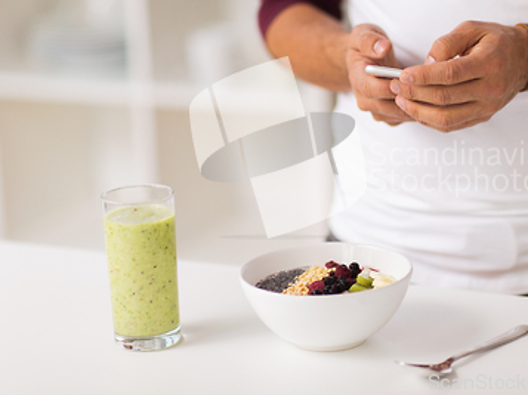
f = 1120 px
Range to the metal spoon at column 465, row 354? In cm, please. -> About 96.3 centimeters.
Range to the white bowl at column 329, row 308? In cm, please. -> About 93.1 centimeters.
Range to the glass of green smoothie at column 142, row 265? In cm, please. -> About 97.4 centimeters.
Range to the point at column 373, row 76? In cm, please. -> About 113.4 centimeters.
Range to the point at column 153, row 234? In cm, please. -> About 97.2 centimeters.
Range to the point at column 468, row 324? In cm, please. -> About 102.7 centimeters.
